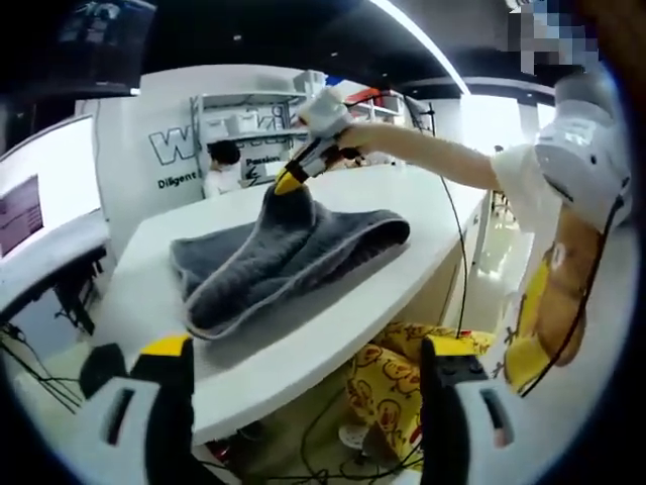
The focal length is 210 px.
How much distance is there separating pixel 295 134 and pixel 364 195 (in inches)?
127.07

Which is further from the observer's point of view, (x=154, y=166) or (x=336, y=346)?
(x=154, y=166)

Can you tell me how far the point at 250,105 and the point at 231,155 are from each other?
210.9 centimetres

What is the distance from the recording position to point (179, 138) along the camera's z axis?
2.245 m

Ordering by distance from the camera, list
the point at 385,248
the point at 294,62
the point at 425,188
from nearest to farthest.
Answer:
the point at 385,248
the point at 425,188
the point at 294,62

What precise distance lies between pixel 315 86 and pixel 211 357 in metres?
3.872

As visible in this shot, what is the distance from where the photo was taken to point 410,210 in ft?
1.696

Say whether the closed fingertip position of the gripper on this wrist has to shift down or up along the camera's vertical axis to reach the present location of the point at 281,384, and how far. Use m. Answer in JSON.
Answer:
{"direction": "down", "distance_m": 0.059}

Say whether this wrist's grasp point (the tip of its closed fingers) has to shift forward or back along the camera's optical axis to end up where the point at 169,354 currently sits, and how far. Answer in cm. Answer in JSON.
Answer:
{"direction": "back", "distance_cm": 5.3}

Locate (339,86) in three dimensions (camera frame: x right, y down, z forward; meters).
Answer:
(0.512, -3.655, 3.938)

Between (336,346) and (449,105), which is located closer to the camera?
(336,346)

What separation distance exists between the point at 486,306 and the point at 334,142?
5.657 ft

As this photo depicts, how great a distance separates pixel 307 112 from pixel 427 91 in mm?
7019

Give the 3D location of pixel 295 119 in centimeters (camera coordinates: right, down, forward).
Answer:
(-41.6, -230.2, 346.1)

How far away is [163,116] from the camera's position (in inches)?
76.52

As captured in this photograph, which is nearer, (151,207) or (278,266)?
(278,266)

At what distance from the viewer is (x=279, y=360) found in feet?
0.531

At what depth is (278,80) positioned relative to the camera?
301.3cm

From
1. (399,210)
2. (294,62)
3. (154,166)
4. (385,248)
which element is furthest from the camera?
(294,62)

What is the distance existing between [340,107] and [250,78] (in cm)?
373.0

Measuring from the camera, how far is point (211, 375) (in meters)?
0.143

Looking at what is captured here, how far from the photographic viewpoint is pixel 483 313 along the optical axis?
3.863 ft

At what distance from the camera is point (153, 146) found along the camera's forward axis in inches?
78.41

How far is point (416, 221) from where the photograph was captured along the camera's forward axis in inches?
17.25

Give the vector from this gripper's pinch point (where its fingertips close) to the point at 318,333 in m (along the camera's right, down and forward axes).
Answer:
(0.003, 0.035, 0.064)

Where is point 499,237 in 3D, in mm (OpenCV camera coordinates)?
(2570, -83, 2188)

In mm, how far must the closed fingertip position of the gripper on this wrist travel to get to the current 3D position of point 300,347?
67
